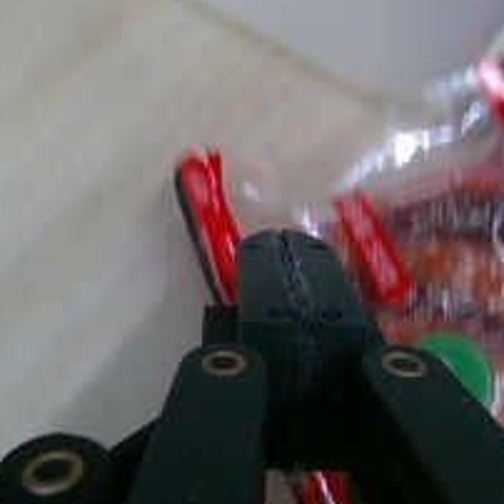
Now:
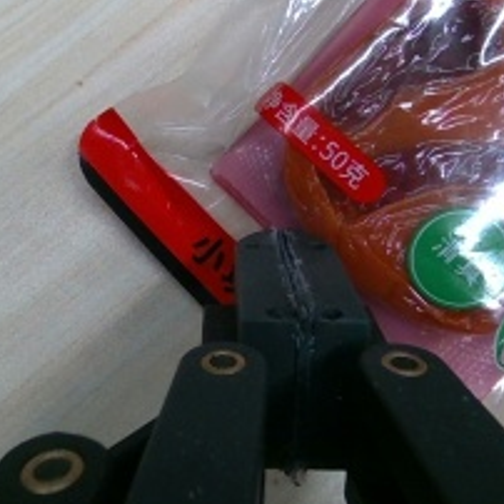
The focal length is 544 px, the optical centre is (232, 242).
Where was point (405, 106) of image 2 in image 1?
moved
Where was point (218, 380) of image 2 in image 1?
on the gripper
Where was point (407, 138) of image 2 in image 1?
moved
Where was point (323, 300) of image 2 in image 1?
on the gripper
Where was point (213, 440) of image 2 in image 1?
on the gripper
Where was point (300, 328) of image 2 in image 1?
on the gripper
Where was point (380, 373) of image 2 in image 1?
on the gripper
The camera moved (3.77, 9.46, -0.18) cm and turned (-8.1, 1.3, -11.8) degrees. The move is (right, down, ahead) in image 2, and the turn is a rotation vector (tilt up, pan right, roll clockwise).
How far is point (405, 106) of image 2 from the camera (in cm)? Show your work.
Same point in image 1: it moved, so can't triangulate
Depth by eye ≈ 9.5 cm
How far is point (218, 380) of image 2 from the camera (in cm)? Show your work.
Same point in image 1: it moves with the camera, so can't triangulate
Depth by eye ≈ 6.8 cm
